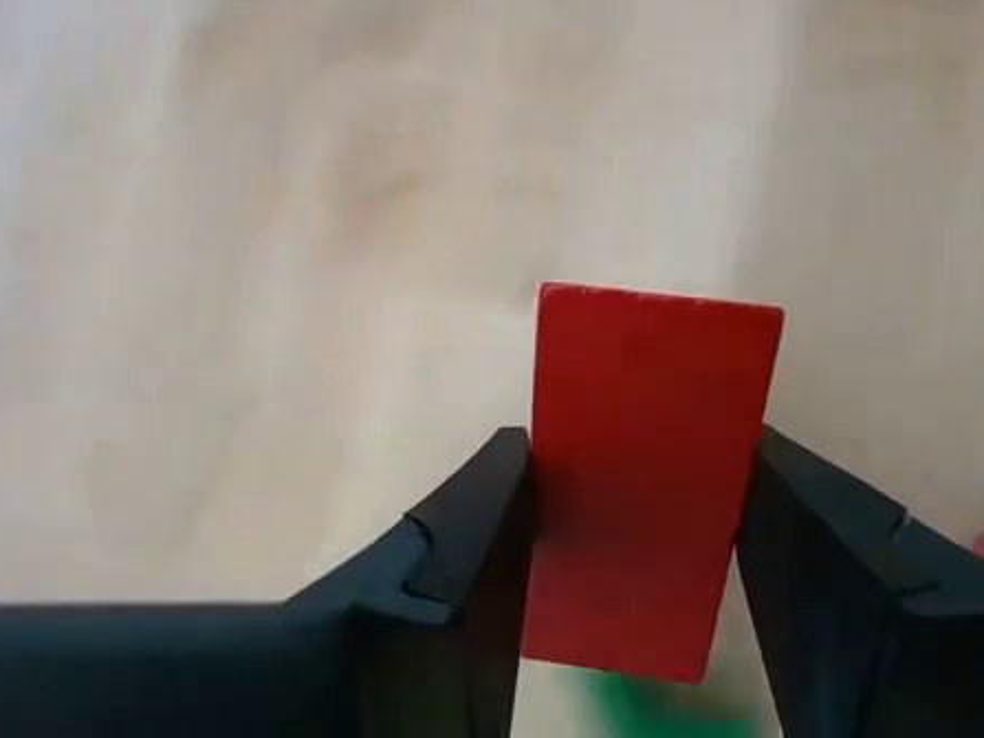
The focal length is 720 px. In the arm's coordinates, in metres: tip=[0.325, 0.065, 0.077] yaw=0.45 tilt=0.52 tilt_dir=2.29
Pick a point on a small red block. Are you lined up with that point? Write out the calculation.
Small red block: pixel (643, 474)
Where the gripper would land: (621, 474)
Offset right in the image ≈ 0.004 m
Offset up in the image ≈ 0.000 m
Image right, in the arm's axes = (cos(yaw), sin(yaw)) = (cos(0.45), sin(0.45)) = (0.900, 0.435)
Image up, in the arm's axes = (-sin(yaw), cos(yaw)) = (-0.435, 0.900)
Move = offset right * image right + offset up * image up = 0.004 * (0.900, 0.435) + 0.000 * (-0.435, 0.900) = (0.004, 0.002) m
New position = tip + move = (0.325, 0.065) + (0.004, 0.002) = (0.329, 0.067) m
Distance to move = sqrt(0.004^2 + 0.002^2) = 0.004 m
Lined up (within 0.02 m)? 0.004 < 0.02, so yes
